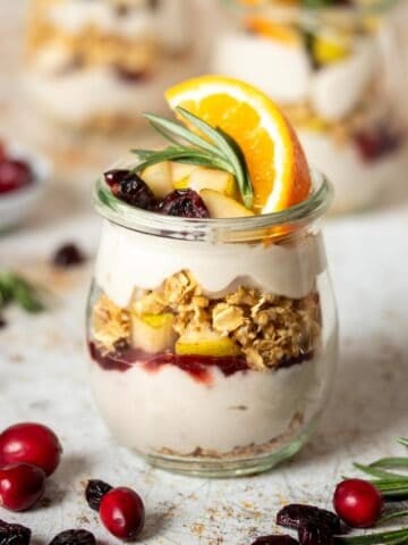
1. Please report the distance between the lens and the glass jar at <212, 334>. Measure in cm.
46.2 cm
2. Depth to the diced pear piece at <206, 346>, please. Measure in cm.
46.4 cm
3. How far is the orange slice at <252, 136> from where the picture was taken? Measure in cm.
47.9 cm
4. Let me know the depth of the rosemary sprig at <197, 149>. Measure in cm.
48.4 cm
